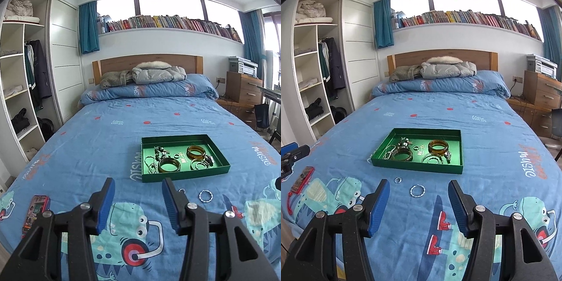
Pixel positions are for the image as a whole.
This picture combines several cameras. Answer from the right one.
[request] Which one is less deep in the scene, the point at x=400, y=53 or the green tray @ x=415, y=167? Answer in JSON.
[reply] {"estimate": "green tray @ x=415, y=167"}
[request] does the point at x=356, y=97 sit further than 3000 millimetres away from the lens
Answer in JSON.
[reply] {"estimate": false}
[request] What depth would a depth sensor at the camera report for the point at x=381, y=114 (millimeters)? Answer in JSON.
[reply] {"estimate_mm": 882}
[request] How far does the bed @ x=491, y=120 lie from the point of view of this shot (millimeters)? Answer in JSON.
[reply] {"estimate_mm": 685}
[request] Need to know if the point at x=508, y=176 is further from the camera than the point at x=479, y=116. Answer in JSON.
[reply] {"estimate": false}
